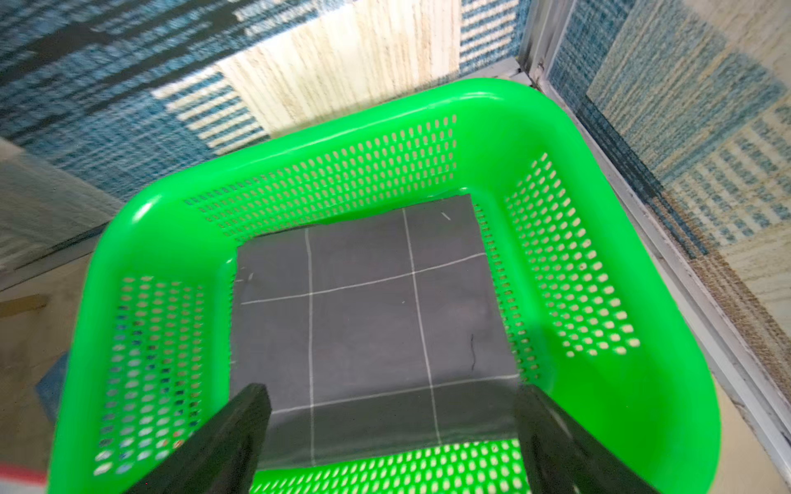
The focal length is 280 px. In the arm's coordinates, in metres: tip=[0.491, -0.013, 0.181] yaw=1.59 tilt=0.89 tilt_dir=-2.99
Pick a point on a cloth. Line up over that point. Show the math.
Cloth: pixel (369, 333)
Going straight down, the gripper lands at: (420, 388)
Offset right in the picture: about -0.041 m
Offset up in the picture: about 0.038 m
Picture right, in the arm's axes = (cos(yaw), sin(yaw)) = (cos(1.59), sin(1.59)) = (-0.019, 1.000)
Picture up, in the arm's axes = (-sin(yaw), cos(yaw)) = (-1.000, -0.019)
Move = offset right * picture right + offset up * picture up = -0.041 * (-0.019, 1.000) + 0.038 * (-1.000, -0.019) = (-0.037, -0.042) m
Target = tip + move = (0.491, -0.013) + (-0.037, -0.042) = (0.454, -0.055) m
Length of the move = sqrt((-0.037)^2 + (-0.042)^2) = 0.056 m
Lined up to begin with (within 0.02 m)? 0.056 >= 0.02, so no
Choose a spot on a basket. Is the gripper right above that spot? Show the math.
Basket: pixel (479, 138)
Going straight down, the gripper lands at: (420, 388)
Offset right in the picture: about 0.062 m
Offset up in the picture: about 0.187 m
Picture right, in the arm's axes = (cos(yaw), sin(yaw)) = (cos(1.59), sin(1.59)) = (-0.019, 1.000)
Picture up, in the arm's axes = (-sin(yaw), cos(yaw)) = (-1.000, -0.019)
Move = offset right * picture right + offset up * picture up = 0.062 * (-0.019, 1.000) + 0.187 * (-1.000, -0.019) = (-0.188, 0.058) m
Target = tip + move = (0.491, -0.013) + (-0.188, 0.058) = (0.303, 0.045) m
Length of the move = sqrt((-0.188)^2 + 0.058^2) = 0.197 m
Lined up (within 0.02 m)? 0.197 >= 0.02, so no
